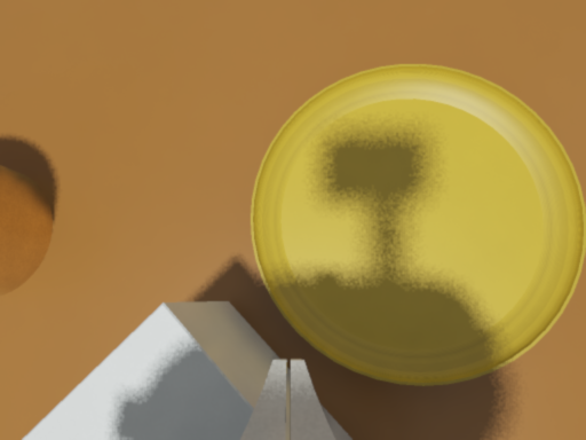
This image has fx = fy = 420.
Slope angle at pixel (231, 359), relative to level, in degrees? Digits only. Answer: 90
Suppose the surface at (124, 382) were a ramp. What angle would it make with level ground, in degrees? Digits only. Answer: 0
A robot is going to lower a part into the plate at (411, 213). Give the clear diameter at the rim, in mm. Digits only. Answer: 136
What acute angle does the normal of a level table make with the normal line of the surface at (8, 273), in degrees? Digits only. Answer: 90
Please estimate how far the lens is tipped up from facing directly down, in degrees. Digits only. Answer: 12
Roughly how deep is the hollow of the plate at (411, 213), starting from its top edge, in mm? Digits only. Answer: 9
